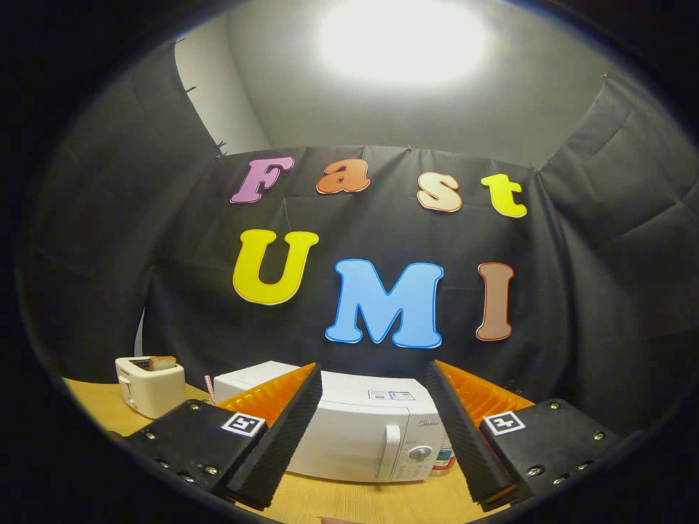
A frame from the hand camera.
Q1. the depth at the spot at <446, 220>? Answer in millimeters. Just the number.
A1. 805

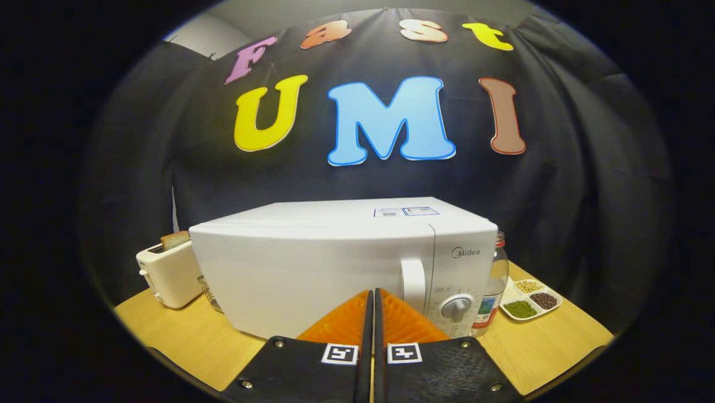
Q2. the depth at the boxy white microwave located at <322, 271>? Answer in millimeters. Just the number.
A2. 187

